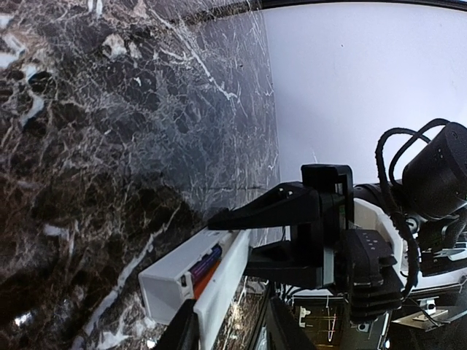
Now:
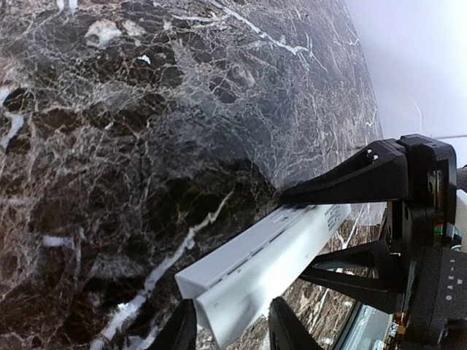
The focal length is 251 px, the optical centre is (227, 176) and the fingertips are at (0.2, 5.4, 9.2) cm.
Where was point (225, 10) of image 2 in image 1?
[192, 52]
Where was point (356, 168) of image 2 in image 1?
[272, 199]
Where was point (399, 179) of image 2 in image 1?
[313, 206]
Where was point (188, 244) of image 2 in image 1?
[149, 248]
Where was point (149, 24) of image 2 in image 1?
[145, 51]
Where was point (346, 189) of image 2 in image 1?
[270, 215]
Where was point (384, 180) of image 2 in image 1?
[301, 207]
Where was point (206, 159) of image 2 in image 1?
[165, 177]
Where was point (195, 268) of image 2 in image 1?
[158, 267]
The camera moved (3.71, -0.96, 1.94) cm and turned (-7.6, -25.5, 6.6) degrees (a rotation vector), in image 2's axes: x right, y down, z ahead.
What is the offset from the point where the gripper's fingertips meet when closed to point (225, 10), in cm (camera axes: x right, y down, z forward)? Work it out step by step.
In image 1: (192, 52)
Lens distortion: too large to triangulate
Estimated depth ≈ 13.9 cm
Right of the camera ≈ -0.1 cm
Down from the camera ≈ -10.8 cm
Offset = (right, down, depth) - fingertips = (-0.1, -10.8, 13.9) - (0.2, 5.4, 9.2) = (-0.3, -16.2, 4.7) cm
If I closed now, would that point be between the fingertips? no
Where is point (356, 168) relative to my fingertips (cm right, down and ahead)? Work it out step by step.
In image 1: (272, 199)
Lens distortion: too large to triangulate
Estimated depth ≈ 15.2 cm
Right of the camera ≈ 8.6 cm
Down from the camera ≈ -0.5 cm
Offset = (right, down, depth) - fingertips = (8.6, -0.5, 15.2) - (0.2, 5.4, 9.2) = (8.4, -5.9, 6.0) cm
If I closed now, would that point be between the fingertips? no
